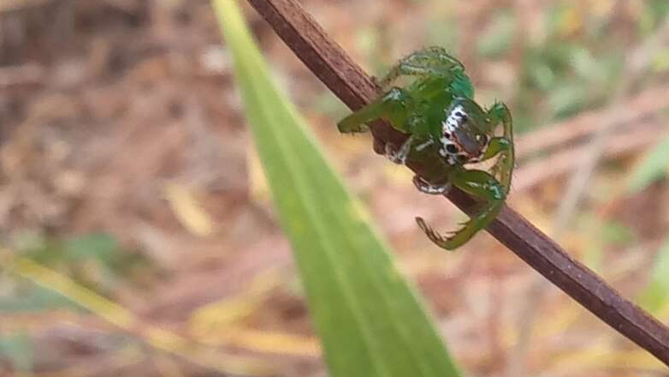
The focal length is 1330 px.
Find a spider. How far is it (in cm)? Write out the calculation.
Location: (444, 134)
Edges: (400, 59), (494, 215)
Size in the image = √((494 - 400)² + (215 - 59)²) = 182 px
Real size ≈ 1.2 cm
Depth = focal length × real size / size in the image = 1330 × 1.2 / 182 = 8.8 cm
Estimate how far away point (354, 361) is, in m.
0.134
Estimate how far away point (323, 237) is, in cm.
13.8
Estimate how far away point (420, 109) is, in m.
0.089
